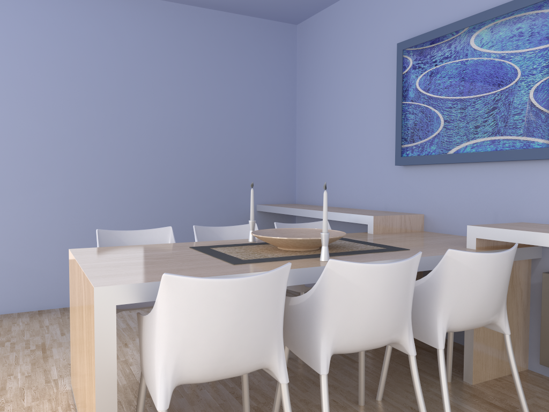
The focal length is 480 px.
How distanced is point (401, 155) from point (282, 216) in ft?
5.76

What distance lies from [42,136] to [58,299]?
135 centimetres

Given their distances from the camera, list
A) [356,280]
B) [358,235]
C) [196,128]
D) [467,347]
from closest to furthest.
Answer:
[356,280], [467,347], [358,235], [196,128]

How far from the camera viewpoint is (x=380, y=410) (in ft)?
7.29

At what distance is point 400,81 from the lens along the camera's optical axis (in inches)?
138

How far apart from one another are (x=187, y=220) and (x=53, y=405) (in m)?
2.38

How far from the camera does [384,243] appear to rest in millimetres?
2720

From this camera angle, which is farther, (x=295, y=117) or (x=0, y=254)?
(x=295, y=117)

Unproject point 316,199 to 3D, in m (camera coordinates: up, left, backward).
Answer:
(0.07, -0.41, -4.67)

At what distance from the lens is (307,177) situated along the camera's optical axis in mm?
4808

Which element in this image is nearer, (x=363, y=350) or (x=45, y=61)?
(x=363, y=350)

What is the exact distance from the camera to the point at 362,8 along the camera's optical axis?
13.1ft

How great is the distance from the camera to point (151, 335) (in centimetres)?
152

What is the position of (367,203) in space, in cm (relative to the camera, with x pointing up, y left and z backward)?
(2, -78, -397)

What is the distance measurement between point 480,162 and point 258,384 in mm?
1894

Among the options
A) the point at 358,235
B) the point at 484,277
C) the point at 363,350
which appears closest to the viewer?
the point at 363,350

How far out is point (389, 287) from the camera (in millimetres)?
1756

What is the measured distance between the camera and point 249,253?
2292mm

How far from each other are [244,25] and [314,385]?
3508 millimetres

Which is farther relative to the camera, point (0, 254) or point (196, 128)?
point (196, 128)

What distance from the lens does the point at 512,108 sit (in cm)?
270

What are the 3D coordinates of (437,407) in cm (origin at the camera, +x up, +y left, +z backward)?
(-95, -77, -225)

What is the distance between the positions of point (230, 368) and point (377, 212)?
2273 millimetres
